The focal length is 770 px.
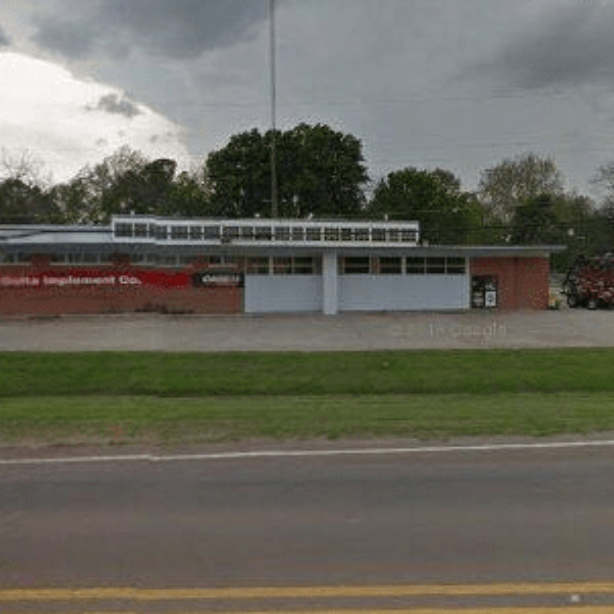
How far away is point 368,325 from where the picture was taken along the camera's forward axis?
3022cm

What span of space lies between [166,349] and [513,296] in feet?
74.0

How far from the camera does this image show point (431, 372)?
54.6 ft

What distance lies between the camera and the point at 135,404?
1278cm

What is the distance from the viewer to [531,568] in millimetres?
4960

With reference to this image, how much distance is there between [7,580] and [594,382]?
12.6 m

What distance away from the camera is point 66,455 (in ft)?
29.8

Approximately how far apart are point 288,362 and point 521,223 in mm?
58334

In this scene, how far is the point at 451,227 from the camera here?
71345 millimetres

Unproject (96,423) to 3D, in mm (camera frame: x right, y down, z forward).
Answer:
(-2729, 1528, 10925)

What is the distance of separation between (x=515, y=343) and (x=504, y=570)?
59.2 ft

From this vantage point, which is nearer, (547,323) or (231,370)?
(231,370)

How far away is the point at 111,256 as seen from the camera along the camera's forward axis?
37.2 m

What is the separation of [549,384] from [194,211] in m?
62.8

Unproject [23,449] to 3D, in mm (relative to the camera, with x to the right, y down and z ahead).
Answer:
(-3183, 1617, 9560)

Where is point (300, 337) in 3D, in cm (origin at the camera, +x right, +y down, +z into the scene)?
(-11, 97, 2548)

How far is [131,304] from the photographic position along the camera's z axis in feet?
118

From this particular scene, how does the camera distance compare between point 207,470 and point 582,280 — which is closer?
point 207,470

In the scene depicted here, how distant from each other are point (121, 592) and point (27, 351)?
17.1 metres

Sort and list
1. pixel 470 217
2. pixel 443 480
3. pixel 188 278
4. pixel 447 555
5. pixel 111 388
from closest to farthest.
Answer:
1. pixel 447 555
2. pixel 443 480
3. pixel 111 388
4. pixel 188 278
5. pixel 470 217

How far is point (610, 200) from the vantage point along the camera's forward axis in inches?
2698

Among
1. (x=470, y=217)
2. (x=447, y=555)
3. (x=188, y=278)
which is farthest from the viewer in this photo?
(x=470, y=217)

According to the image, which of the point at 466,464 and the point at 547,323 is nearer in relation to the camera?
the point at 466,464
